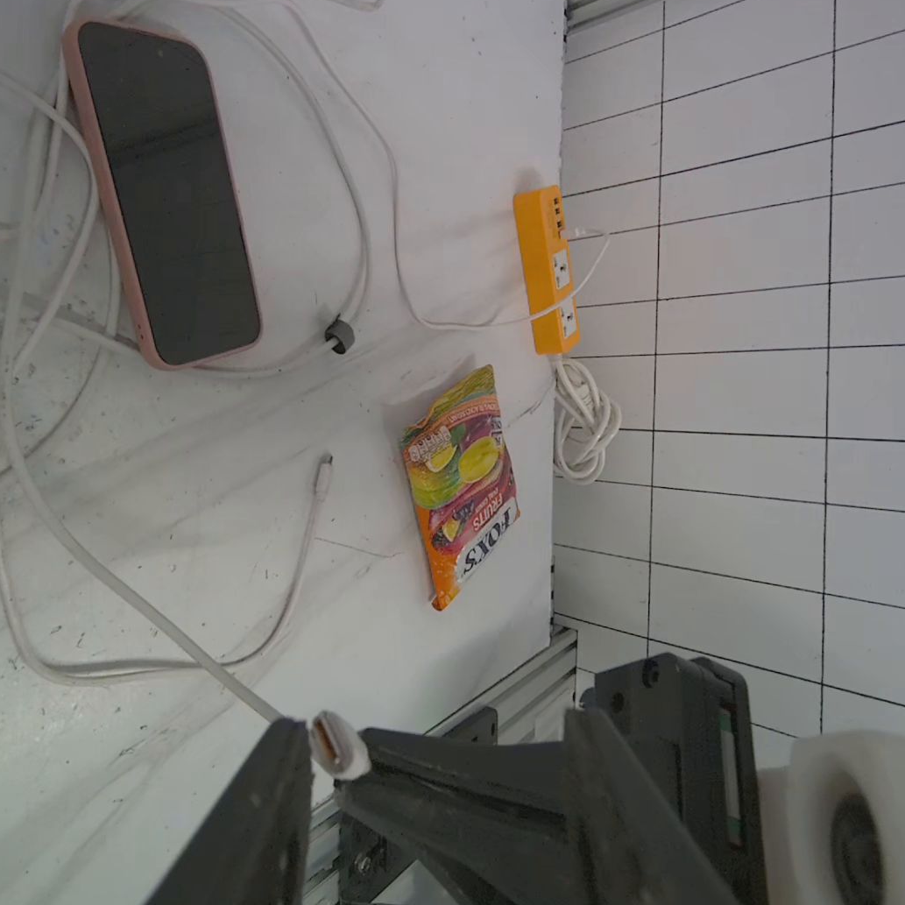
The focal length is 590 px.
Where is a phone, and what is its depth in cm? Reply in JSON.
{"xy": [138, 74], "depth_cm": 27.6}
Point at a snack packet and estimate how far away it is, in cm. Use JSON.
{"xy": [460, 471], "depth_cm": 47.8}
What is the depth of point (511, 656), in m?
0.63
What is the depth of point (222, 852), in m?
0.07
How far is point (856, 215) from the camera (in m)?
0.55
